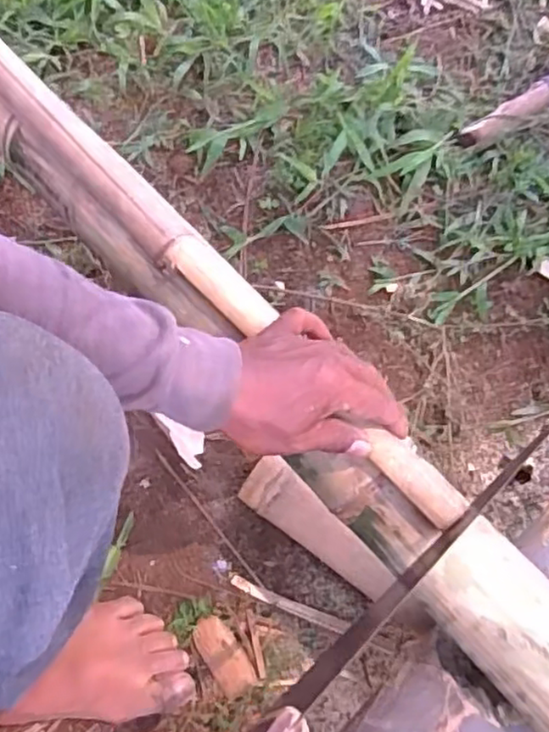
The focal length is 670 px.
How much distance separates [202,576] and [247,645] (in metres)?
0.076

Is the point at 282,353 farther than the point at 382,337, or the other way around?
the point at 382,337

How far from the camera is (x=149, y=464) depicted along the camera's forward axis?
0.663 metres

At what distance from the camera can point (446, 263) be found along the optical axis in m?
0.791

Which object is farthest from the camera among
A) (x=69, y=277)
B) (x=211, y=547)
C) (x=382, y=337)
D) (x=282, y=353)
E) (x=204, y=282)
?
(x=382, y=337)

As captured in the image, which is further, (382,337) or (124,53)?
(124,53)

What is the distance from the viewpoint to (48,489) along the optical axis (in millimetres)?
257

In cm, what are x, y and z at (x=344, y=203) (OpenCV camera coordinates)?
(8.1, -19.2, 82.1)

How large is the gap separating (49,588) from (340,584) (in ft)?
1.379

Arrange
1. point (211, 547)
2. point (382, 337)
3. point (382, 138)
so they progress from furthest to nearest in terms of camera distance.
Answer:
point (382, 138) > point (382, 337) > point (211, 547)

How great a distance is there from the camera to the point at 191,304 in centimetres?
53.0

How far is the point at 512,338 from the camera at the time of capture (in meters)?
0.783

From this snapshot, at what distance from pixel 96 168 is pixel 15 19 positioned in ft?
1.657

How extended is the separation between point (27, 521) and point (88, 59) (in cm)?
80.2

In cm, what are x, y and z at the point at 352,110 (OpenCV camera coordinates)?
(9.2, -31.1, 85.2)

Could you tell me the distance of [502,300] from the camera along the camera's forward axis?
793mm

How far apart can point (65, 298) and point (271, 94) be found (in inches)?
23.60

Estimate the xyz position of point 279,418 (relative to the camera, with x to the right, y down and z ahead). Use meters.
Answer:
(0.002, 0.034, 0.417)

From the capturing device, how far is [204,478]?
2.192 ft

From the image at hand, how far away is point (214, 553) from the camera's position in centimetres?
63.7

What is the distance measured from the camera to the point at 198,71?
886 mm

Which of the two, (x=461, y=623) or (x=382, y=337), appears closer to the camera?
(x=461, y=623)

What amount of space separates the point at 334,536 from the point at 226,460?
143 millimetres
